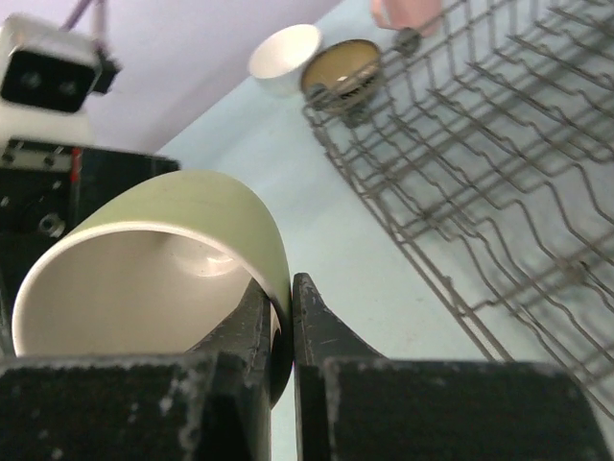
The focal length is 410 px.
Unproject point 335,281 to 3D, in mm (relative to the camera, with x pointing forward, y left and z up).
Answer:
(449, -30, -55)

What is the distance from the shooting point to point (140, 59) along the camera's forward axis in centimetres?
66.4

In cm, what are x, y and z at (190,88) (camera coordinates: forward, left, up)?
(73.6, 21.2, 25.6)

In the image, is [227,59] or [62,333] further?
[227,59]

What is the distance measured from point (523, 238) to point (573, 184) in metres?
0.072

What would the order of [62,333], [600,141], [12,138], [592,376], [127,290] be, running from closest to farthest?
[62,333], [127,290], [12,138], [592,376], [600,141]

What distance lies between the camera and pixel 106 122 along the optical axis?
695 millimetres

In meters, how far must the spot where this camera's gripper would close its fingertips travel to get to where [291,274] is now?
0.329

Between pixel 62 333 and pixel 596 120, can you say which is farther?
pixel 596 120

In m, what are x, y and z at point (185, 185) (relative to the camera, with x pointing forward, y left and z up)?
(0.135, 0.040, 0.015)

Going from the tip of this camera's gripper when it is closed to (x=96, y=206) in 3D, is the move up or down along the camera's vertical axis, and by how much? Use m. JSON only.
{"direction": "up", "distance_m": 0.033}

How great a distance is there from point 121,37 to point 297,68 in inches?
11.63

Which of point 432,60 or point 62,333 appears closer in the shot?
point 62,333

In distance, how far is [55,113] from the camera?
8.93 inches

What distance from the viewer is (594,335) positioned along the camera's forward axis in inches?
13.01

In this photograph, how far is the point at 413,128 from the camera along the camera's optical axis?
0.509m

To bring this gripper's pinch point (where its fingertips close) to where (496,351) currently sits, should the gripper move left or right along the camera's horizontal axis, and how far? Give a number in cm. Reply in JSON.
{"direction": "right", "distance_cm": 16.7}

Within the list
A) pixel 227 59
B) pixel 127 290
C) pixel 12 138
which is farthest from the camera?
pixel 227 59

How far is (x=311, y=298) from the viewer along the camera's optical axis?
113 millimetres

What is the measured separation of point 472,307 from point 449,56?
1.063ft

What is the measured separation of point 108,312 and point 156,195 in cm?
5.9

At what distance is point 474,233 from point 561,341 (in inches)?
4.76

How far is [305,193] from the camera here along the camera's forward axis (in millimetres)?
535

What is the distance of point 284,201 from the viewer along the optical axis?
0.543 meters

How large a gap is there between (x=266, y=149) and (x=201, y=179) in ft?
1.564

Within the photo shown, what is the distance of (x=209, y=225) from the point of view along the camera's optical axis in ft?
0.370

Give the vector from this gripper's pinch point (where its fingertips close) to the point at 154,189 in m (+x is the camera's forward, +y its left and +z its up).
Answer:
(-0.020, 0.040, 0.031)
